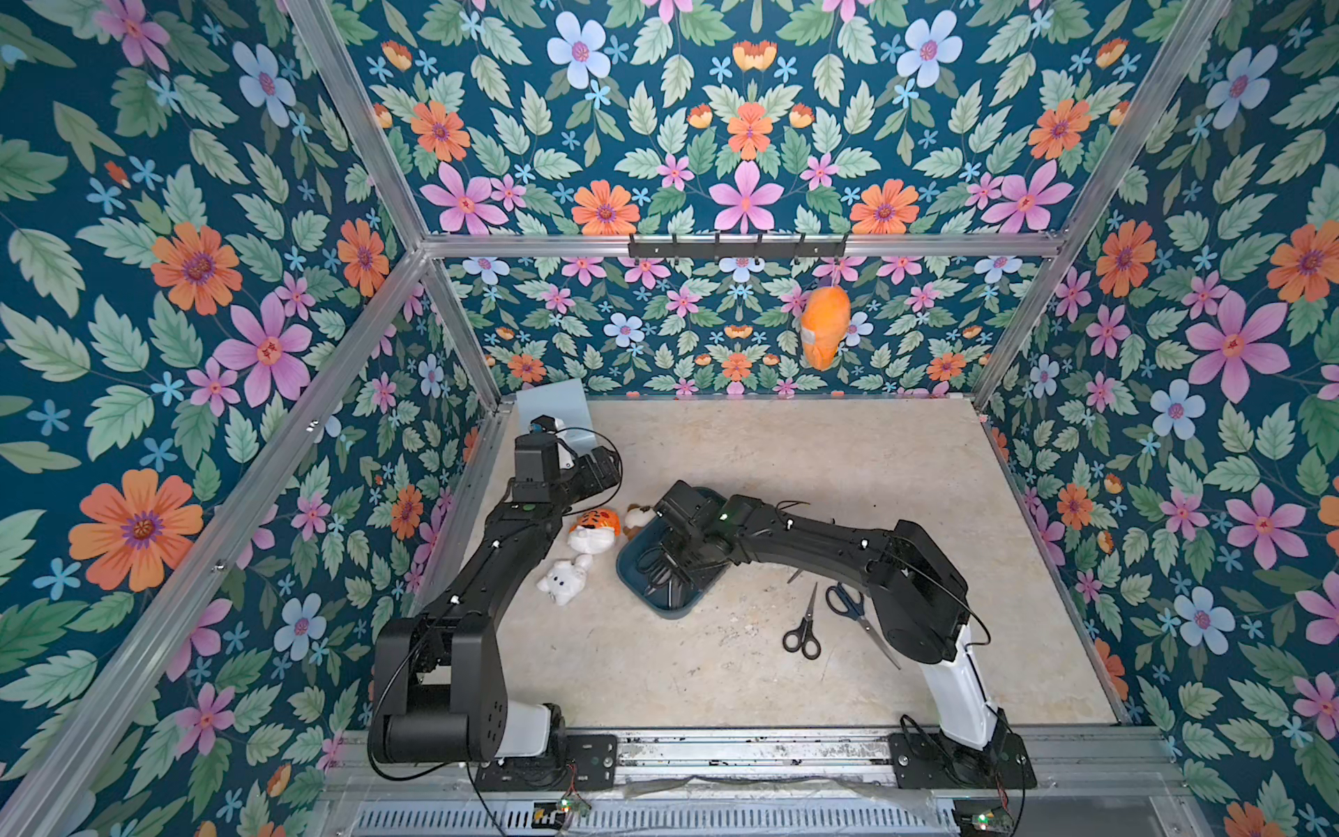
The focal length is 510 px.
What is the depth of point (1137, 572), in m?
0.829
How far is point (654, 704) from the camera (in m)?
0.809
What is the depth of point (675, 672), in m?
0.838
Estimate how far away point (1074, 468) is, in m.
0.959
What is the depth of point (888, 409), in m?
1.224
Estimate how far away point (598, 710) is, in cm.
81.7
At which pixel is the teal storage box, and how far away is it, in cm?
(638, 545), 91.9 cm
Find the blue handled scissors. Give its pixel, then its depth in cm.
(848, 598), 90.8 cm
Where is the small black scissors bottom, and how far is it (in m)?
(804, 639), 0.866 m
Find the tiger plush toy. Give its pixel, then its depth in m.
(596, 531), 0.940 m
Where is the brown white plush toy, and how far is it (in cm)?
(638, 517), 98.9 cm
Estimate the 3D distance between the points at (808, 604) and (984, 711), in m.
0.330
